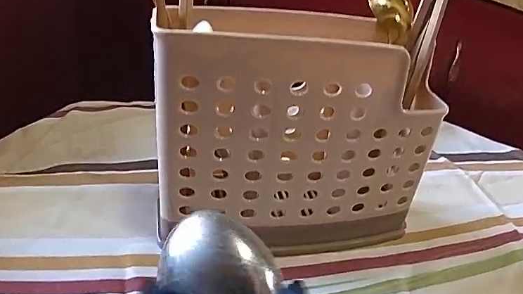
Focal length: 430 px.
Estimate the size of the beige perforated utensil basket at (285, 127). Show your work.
Physical size ≈ 16.0 cm
Edges: (293, 252), (303, 12)
Size in pixels = √((303 - 293)² + (252 - 12)²) = 240 px
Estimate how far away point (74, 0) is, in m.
0.838
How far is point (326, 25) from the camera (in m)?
0.262
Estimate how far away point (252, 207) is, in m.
0.268
